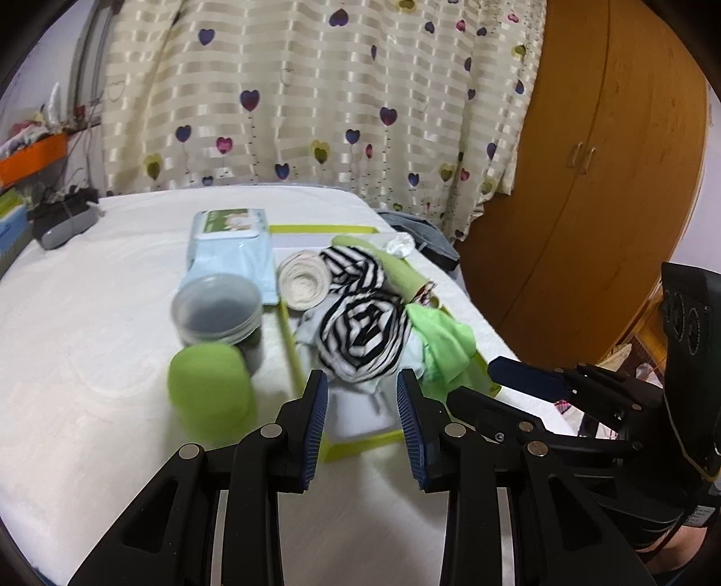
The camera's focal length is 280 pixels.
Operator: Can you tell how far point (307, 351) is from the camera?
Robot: 20.4 cm
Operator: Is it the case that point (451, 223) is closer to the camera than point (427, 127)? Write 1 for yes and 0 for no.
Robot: 0
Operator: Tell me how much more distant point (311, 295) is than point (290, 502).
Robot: 9.2 cm
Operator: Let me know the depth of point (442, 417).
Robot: 8.7 cm
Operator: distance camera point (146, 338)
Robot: 20.0 cm
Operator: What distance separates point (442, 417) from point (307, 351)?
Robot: 13.5 cm
